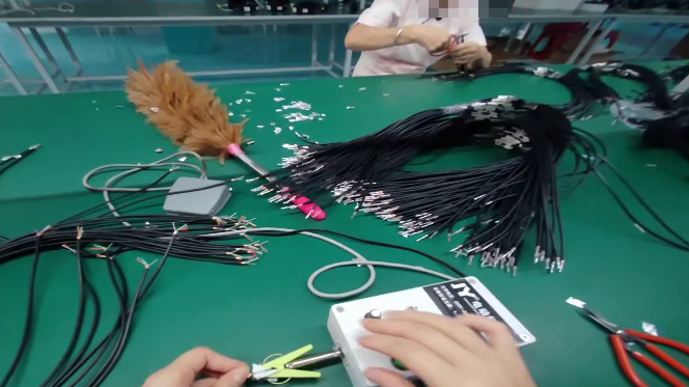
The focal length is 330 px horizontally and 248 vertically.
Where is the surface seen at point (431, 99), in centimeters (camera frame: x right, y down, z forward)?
(23.3, -33.9, 99.3)

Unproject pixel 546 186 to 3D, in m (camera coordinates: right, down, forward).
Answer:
(0.295, -0.010, 0.527)

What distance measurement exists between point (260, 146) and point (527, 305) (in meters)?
0.55

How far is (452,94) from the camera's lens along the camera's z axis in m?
1.05

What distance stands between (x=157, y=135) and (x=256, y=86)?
0.43 metres

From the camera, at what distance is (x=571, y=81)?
1.21 metres

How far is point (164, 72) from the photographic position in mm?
732

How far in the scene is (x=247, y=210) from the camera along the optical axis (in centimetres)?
46.6

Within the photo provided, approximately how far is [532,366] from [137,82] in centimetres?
95.3

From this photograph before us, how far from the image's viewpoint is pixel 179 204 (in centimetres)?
44.0

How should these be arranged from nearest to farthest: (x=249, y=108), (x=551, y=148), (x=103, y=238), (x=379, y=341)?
(x=379, y=341) < (x=103, y=238) < (x=551, y=148) < (x=249, y=108)

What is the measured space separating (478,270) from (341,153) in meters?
0.33

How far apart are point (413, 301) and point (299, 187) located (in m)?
0.28

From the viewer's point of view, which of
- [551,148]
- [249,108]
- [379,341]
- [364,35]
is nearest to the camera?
[379,341]

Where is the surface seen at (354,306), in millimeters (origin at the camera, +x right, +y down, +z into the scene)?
(9, 138, 287)

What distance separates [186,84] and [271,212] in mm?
470

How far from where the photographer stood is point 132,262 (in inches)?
14.36

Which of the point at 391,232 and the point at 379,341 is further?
the point at 391,232

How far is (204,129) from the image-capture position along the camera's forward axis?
589mm

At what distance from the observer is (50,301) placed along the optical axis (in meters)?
0.30

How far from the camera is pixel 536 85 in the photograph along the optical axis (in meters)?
1.16

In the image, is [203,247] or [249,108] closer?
[203,247]
